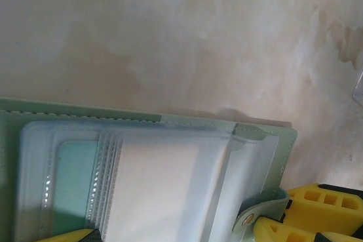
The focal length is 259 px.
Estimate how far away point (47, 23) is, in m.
0.07
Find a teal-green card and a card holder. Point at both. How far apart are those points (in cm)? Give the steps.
Teal-green card: pixel (72, 179), depth ≈ 8.2 cm
Card holder: pixel (262, 137), depth ≈ 14.4 cm
Difference in the image plane ≈ 7.6 cm
Depth difference = 14.4 - 8.2 = 6.2 cm
Total distance = sqrt(difference in the image plane^2 + depth difference^2) = sqrt(7.6^2 + 6.2^2) = 9.8 cm
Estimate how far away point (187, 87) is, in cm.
10.6
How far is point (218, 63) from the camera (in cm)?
11.2
